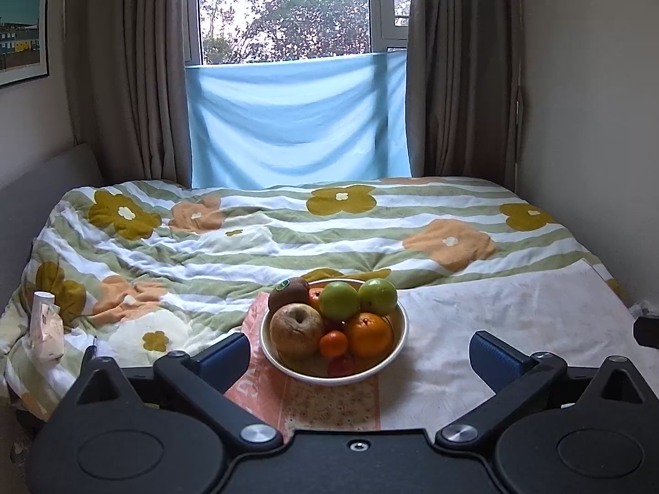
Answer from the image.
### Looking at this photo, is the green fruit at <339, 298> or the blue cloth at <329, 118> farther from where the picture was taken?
That would be the blue cloth.

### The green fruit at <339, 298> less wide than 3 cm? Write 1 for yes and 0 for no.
0

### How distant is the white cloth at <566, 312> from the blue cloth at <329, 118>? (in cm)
My estimate is 143.2 cm.

